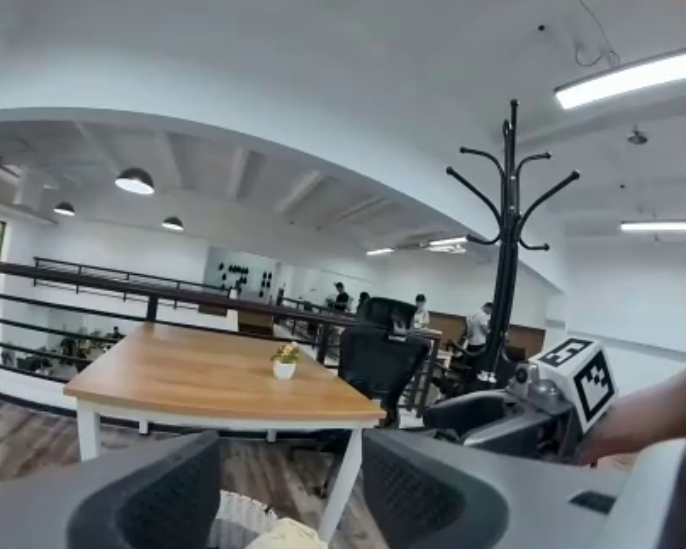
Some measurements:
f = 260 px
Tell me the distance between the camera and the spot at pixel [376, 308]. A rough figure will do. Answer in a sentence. The z-distance from the camera to the spot at pixel [376, 308] is 4 feet.
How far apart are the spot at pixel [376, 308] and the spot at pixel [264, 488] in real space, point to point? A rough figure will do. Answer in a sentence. The straight-line distance between the spot at pixel [376, 308] and the spot at pixel [264, 488] is 4 feet.
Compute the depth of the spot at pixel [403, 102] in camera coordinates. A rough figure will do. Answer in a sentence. In this image, the depth of the spot at pixel [403, 102] is roughly 8 feet.
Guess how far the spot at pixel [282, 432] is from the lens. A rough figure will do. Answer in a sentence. The distance between the lens and the spot at pixel [282, 432] is 5 feet.
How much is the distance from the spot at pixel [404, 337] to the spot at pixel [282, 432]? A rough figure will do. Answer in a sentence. The actual distance between the spot at pixel [404, 337] and the spot at pixel [282, 432] is close to 4 feet.
